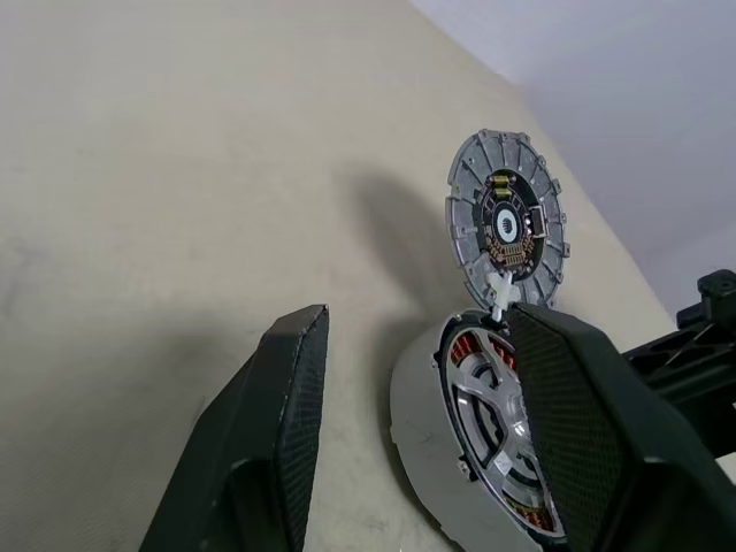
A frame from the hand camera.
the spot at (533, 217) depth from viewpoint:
21.3 cm
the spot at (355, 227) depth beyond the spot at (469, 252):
3.4 cm
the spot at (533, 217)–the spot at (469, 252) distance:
5.6 cm
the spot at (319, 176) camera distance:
21.2 cm
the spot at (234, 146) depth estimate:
18.2 cm
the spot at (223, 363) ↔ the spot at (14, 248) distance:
5.7 cm
